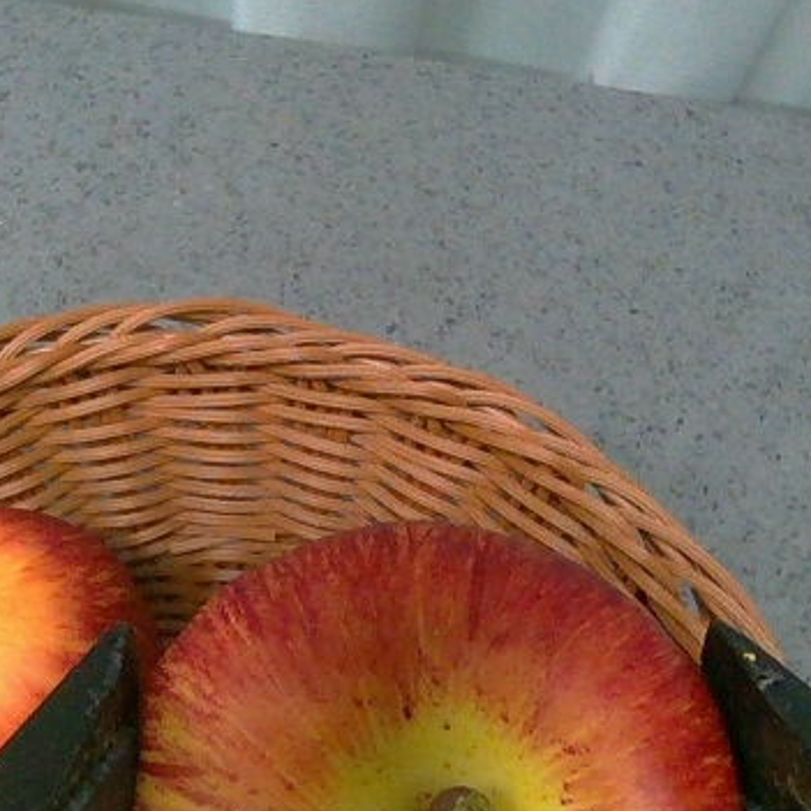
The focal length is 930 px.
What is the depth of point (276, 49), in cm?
36.8
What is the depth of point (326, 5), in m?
0.355
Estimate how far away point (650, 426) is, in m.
0.285
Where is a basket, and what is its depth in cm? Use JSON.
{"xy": [211, 433], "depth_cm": 21.9}
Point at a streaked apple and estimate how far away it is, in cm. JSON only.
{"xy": [437, 763], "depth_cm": 8.3}
